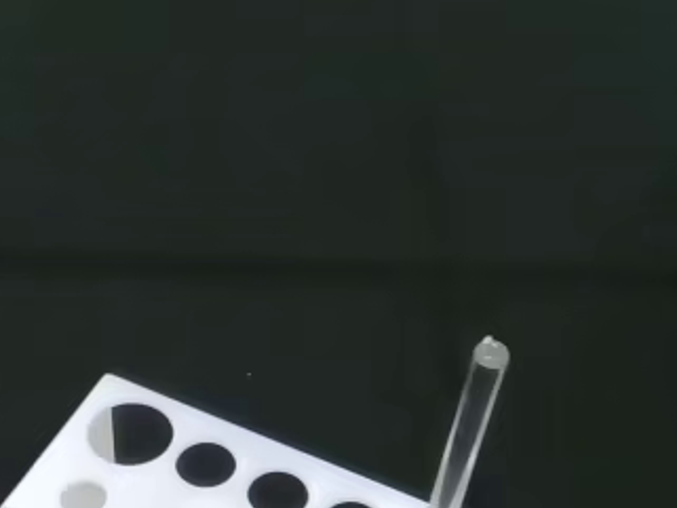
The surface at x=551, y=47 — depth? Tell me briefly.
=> Somewhere near 83.1 cm.
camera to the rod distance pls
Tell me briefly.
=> I'd say 33.1 cm.
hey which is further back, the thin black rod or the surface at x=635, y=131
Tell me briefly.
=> This image doesn't seem to have a thin black rod in it.
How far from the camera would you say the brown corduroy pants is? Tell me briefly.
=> The camera can't see the brown corduroy pants from here.
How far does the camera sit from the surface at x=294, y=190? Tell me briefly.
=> Looks like 70.4 cm.
